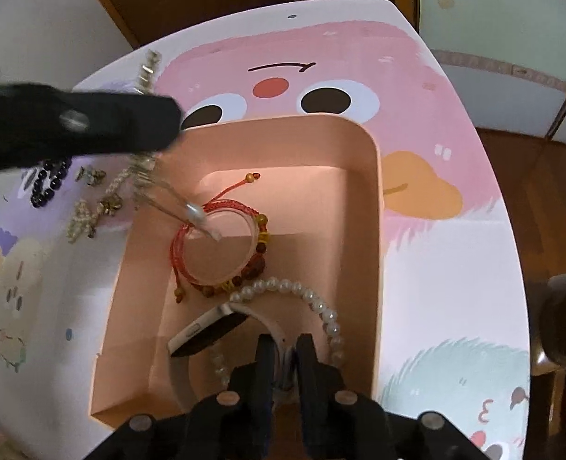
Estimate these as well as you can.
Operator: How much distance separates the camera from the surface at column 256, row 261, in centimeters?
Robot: About 15.8 cm
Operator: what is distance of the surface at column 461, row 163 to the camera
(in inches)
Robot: About 6.7 in
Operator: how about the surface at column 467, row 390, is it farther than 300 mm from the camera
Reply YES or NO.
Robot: NO
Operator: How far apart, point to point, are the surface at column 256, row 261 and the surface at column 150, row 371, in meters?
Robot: About 0.096 m
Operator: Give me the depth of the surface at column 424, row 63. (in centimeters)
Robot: About 23.0 cm
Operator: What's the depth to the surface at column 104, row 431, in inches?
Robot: About 5.3 in
